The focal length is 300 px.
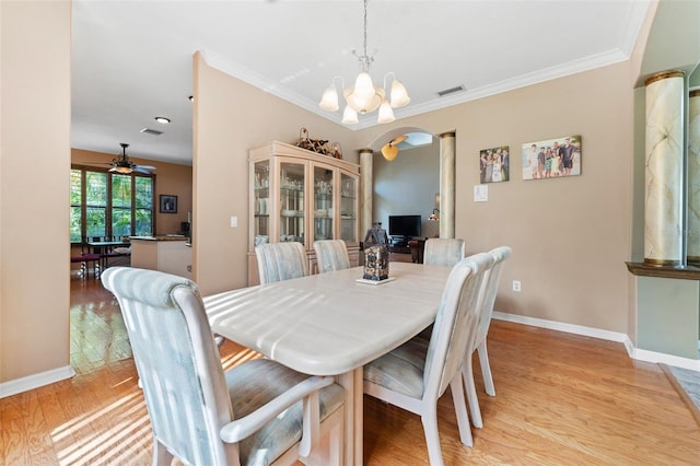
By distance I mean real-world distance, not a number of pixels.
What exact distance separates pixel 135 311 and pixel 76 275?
6942 mm

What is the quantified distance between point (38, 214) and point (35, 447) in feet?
4.24

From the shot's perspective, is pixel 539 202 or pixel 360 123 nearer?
pixel 539 202

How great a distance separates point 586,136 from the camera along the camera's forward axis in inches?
110

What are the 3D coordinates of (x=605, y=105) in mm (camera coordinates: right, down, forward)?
(2310, -1153, 2732)

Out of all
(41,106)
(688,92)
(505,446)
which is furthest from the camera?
(688,92)

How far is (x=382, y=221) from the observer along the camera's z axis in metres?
8.42

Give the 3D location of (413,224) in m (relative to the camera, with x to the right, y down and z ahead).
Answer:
(1.59, -0.20, 7.52)

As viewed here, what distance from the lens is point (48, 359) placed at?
190 cm

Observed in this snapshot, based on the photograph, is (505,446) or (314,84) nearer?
(505,446)

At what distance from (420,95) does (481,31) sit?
1182 millimetres

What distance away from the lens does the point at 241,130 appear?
2959 millimetres

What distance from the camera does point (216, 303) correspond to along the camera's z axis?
4.32 feet

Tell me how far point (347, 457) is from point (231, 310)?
0.70 metres

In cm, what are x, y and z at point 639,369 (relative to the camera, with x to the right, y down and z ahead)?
(207, 98, 216)

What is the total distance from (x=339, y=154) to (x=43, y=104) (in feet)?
8.70

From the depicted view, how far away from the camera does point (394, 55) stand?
8.73 feet

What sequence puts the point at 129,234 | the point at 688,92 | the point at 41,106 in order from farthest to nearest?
the point at 129,234 → the point at 688,92 → the point at 41,106

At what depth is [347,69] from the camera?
2898mm

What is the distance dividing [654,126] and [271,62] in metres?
3.12

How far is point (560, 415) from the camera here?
5.36 feet

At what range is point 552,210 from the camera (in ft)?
9.76

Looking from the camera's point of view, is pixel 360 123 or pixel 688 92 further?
pixel 360 123
